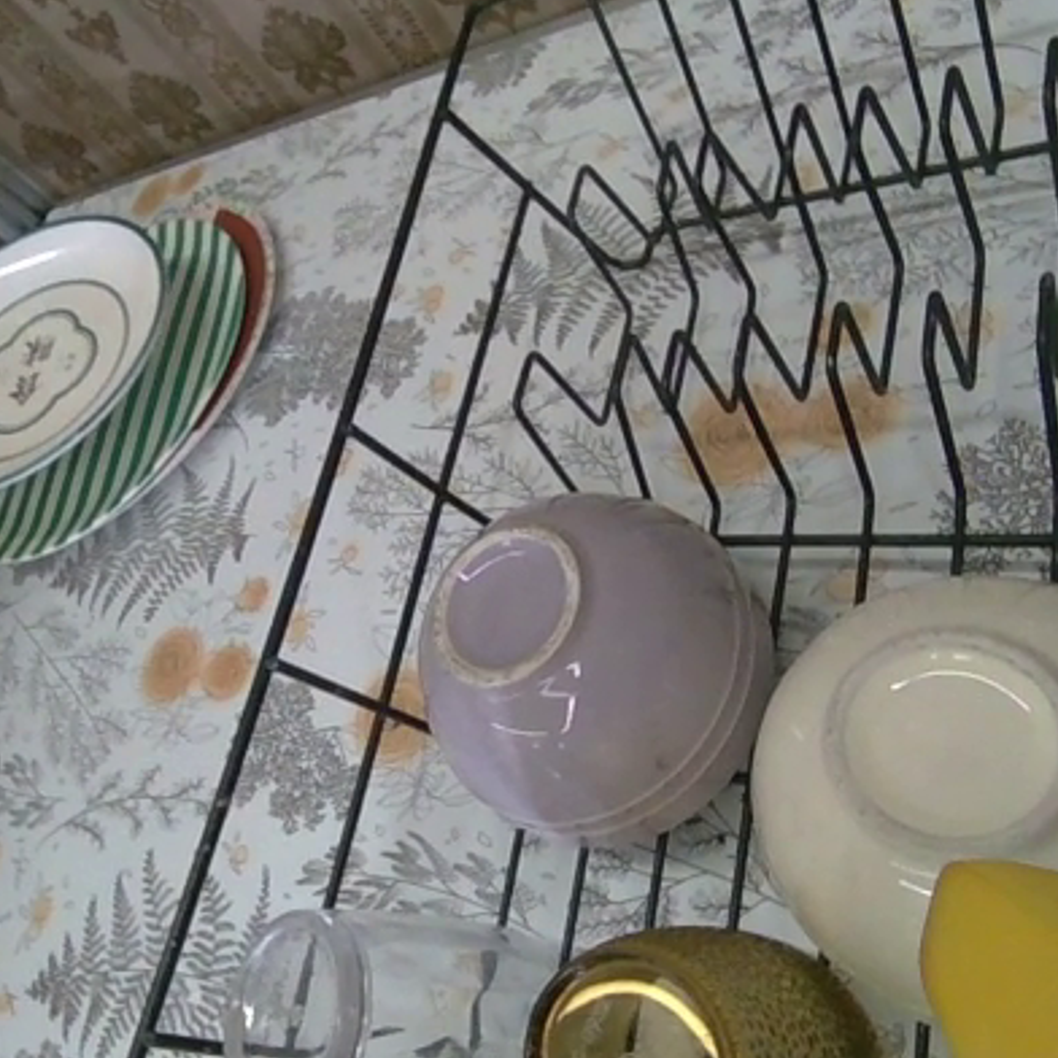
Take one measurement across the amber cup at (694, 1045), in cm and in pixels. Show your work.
Actual size ≈ 8.2 cm
Edge pixels: (527, 1045), (875, 1045)
Size in pixels = 875 - 527 = 348 px
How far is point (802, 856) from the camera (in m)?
0.248
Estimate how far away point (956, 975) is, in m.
0.090
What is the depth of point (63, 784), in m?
0.537
